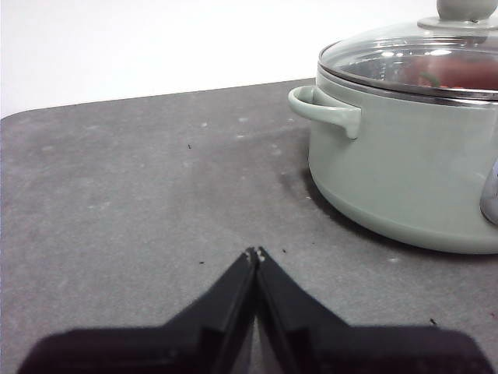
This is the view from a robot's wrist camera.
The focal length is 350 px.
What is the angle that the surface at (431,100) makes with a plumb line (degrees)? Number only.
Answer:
20
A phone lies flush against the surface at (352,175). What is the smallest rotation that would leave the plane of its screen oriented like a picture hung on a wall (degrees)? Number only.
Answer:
0
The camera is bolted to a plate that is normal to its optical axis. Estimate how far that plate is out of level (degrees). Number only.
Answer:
59
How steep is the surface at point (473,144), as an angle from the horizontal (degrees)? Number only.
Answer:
87
